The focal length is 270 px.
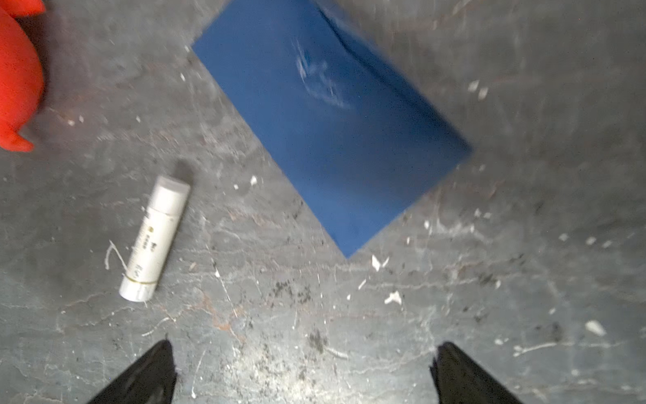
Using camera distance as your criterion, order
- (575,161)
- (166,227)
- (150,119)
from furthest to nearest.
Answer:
(150,119)
(166,227)
(575,161)

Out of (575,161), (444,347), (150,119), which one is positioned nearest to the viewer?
(444,347)

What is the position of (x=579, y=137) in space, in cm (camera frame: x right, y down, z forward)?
(15.5, -3.7, 17.7)

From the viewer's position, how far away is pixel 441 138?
0.631 ft

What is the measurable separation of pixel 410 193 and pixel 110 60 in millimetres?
306

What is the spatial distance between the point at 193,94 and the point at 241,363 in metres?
0.215

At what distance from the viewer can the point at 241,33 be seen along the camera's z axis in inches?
8.91

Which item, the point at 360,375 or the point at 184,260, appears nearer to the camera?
the point at 360,375

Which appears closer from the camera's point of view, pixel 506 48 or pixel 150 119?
pixel 506 48

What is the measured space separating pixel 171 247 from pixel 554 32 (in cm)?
31.5

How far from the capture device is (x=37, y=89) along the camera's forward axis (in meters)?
0.262

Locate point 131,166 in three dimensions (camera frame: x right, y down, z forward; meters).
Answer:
(-0.179, -0.031, 0.245)

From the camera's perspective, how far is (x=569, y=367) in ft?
0.568

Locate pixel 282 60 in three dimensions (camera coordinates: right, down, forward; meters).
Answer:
(-0.034, -0.107, 0.218)

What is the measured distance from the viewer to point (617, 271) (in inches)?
6.72

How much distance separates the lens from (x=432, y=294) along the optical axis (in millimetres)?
189

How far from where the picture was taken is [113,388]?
2.74 inches

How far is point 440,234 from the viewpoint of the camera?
7.48 inches

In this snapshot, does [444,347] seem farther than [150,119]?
No

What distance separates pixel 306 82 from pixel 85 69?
0.778 feet

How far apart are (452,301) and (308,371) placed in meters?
0.112

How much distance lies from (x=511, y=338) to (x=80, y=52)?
43.9 centimetres

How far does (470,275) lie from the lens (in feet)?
0.608
